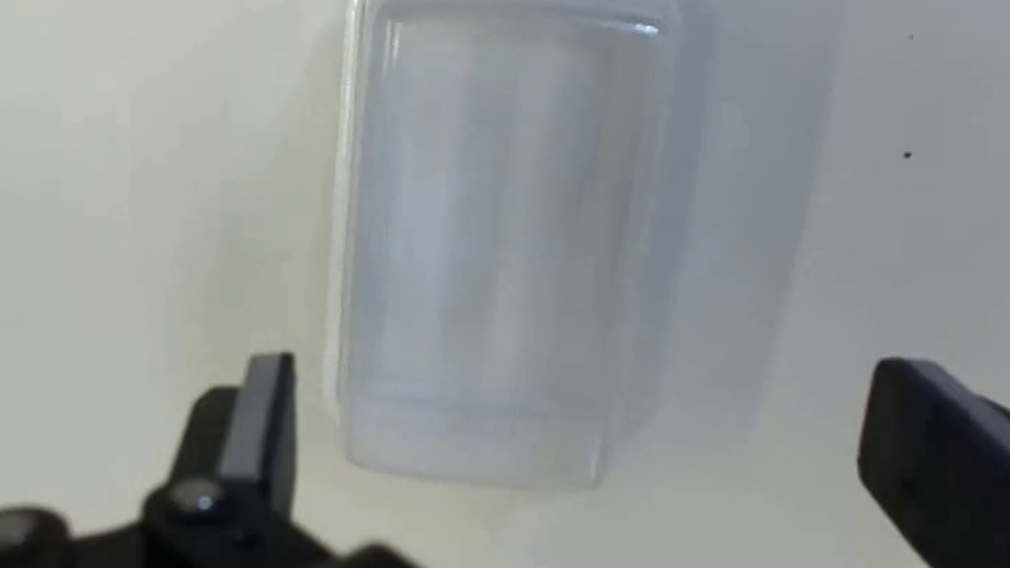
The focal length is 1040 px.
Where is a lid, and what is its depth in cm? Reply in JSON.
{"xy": [509, 61], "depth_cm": 33.4}
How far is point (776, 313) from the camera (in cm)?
35.4
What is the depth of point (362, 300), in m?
0.364
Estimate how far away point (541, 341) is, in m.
0.362
